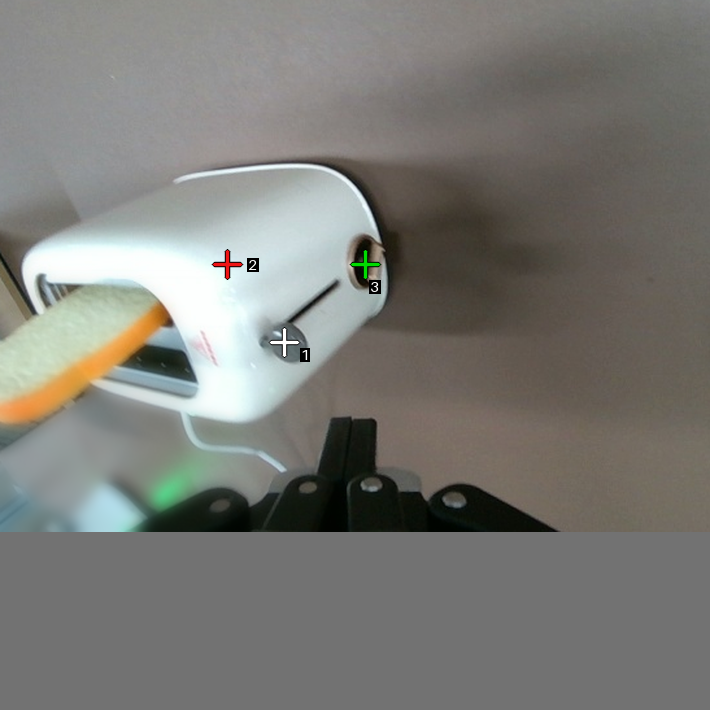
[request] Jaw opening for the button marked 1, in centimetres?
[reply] 2.2 cm.
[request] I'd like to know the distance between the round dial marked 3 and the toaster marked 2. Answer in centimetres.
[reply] 10.8 cm.
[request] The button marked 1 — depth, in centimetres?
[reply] 27.1 cm.
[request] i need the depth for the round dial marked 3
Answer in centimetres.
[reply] 35.3 cm.
